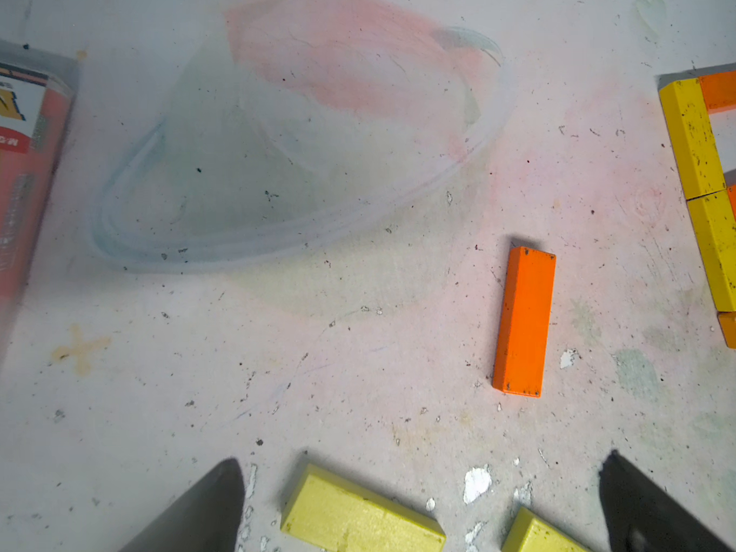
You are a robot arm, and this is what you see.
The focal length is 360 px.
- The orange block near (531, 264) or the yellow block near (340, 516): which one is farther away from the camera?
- The orange block.
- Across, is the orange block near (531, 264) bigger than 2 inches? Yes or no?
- No.
